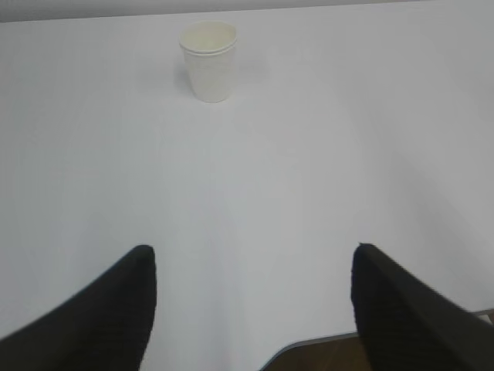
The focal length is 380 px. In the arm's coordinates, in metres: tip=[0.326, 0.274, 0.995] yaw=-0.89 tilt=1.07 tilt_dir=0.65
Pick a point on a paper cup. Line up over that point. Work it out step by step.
Paper cup: pixel (209, 61)
Where the gripper would land: below the image
Gap right in the image: about -0.043 m
Gap up in the image: about 0.354 m
Image right, in the arm's axes = (cos(yaw), sin(yaw)) = (cos(-0.89), sin(-0.89)) = (0.629, -0.777)
Image up, in the arm's axes = (-sin(yaw), cos(yaw)) = (0.777, 0.629)
Move = gap right * image right + gap up * image up = -0.043 * (0.629, -0.777) + 0.354 * (0.777, 0.629) = (0.248, 0.256) m
Target = tip + move = (0.326, 0.274) + (0.248, 0.256) = (0.574, 0.530) m
Length of the move = sqrt(0.248^2 + 0.256^2) = 0.356 m
Lined up already (within 0.02 m)? 0.356 >= 0.02, so no
